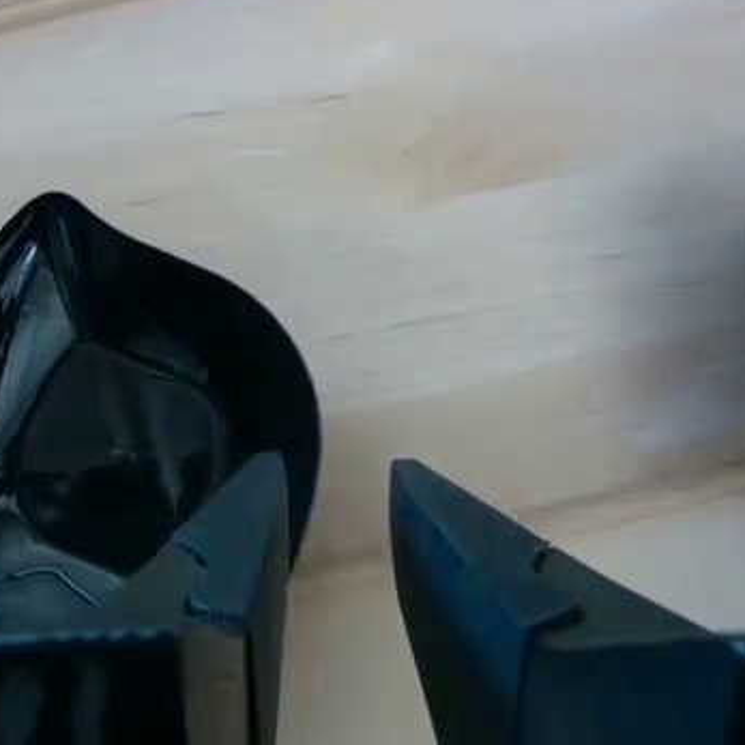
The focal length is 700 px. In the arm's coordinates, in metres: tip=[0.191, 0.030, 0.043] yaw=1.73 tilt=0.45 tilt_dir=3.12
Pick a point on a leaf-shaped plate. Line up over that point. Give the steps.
Leaf-shaped plate: pixel (97, 434)
Going straight down, the gripper lands at: (308, 469)
Offset right in the picture: about -0.046 m
Offset up in the picture: about 0.007 m
Picture right, in the arm's axes = (cos(yaw), sin(yaw)) = (cos(1.73), sin(1.73)) = (-0.159, 0.987)
Picture up, in the arm's axes = (-sin(yaw), cos(yaw)) = (-0.987, -0.159)
Move = offset right * picture right + offset up * picture up = -0.046 * (-0.159, 0.987) + 0.007 * (-0.987, -0.159) = (0.000, -0.047) m
Target = tip + move = (0.191, 0.030) + (0.000, -0.047) = (0.191, -0.017) m
Length of the move = sqrt(0.000^2 + (-0.047)^2) = 0.047 m
Already lined up (within 0.02 m)? 0.047 >= 0.02, so no
